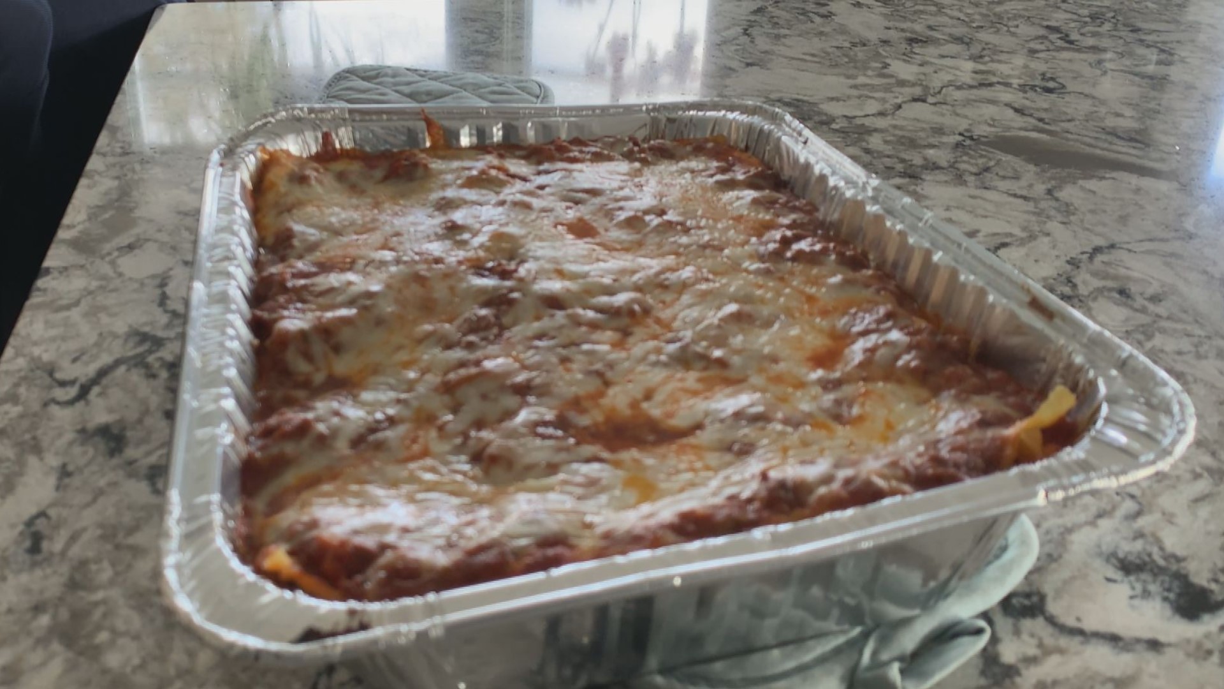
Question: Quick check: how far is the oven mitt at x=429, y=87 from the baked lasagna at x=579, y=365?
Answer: From the oven mitt at x=429, y=87 to the baked lasagna at x=579, y=365 it is 31.5 cm.

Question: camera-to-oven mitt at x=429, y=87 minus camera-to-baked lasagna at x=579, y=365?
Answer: Relative to the baked lasagna at x=579, y=365, the oven mitt at x=429, y=87 is further back by 26.1 cm.

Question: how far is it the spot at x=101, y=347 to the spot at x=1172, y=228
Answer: The straight-line distance between the spot at x=101, y=347 and the spot at x=1172, y=228 is 49.9 cm.

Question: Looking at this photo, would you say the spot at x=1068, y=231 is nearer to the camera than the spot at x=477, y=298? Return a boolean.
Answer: False

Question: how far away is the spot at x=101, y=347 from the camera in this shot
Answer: From the lens, the spot at x=101, y=347 is about 44.7 cm away.

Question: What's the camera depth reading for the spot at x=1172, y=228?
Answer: The distance between the camera and the spot at x=1172, y=228 comes out to 58.9 cm.

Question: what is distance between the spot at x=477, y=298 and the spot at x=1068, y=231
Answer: distance from the spot at x=477, y=298 to the spot at x=1068, y=231 is roughly 31.5 cm

